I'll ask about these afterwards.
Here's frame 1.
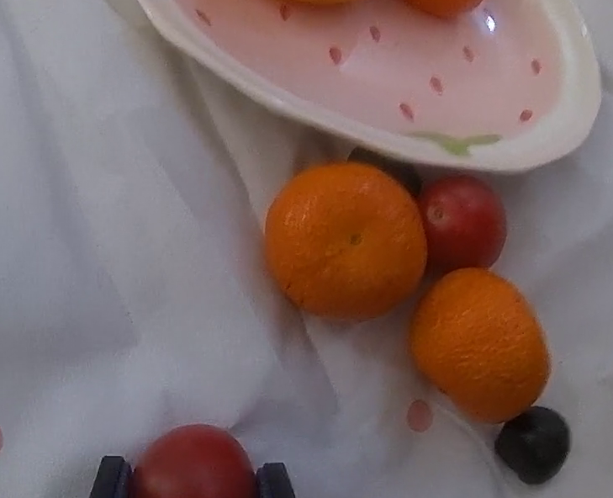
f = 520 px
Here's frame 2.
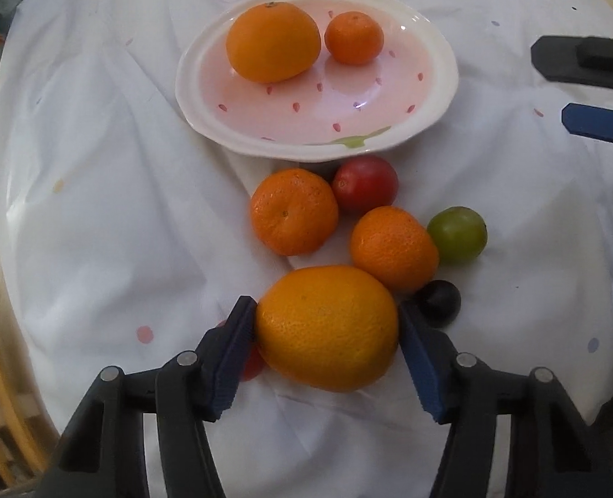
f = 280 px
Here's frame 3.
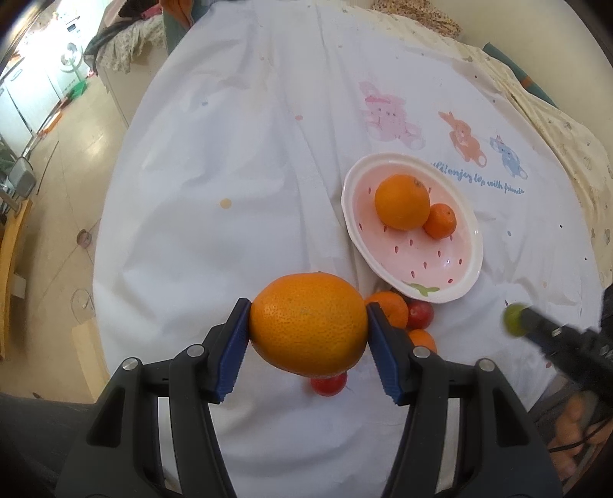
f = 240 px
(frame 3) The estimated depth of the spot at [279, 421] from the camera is 14.6 cm.
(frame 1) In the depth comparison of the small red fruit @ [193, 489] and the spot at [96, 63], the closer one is the small red fruit @ [193, 489].
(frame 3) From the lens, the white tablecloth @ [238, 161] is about 22.5 cm away.
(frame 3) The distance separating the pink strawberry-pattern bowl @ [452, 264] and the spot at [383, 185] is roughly 13.1 cm.
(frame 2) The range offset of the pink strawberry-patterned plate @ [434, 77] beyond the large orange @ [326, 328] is 6.0 cm.
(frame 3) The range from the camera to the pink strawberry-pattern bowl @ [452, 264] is 24.9 cm.
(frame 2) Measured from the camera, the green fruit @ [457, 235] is 12.3 cm away.
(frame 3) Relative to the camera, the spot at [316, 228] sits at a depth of 22.5 cm.
